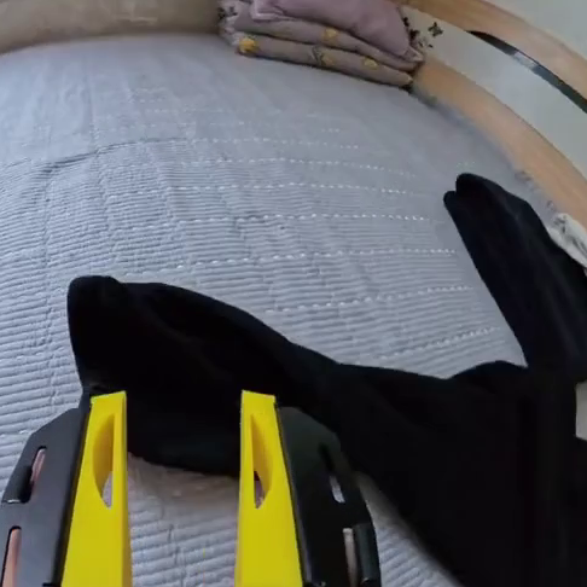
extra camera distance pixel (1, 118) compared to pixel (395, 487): 23.3 cm
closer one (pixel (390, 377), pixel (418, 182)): Pixel (390, 377)
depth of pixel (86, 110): 53.1 cm
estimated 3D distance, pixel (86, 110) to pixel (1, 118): 18.1 cm
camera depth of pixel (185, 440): 21.4 cm
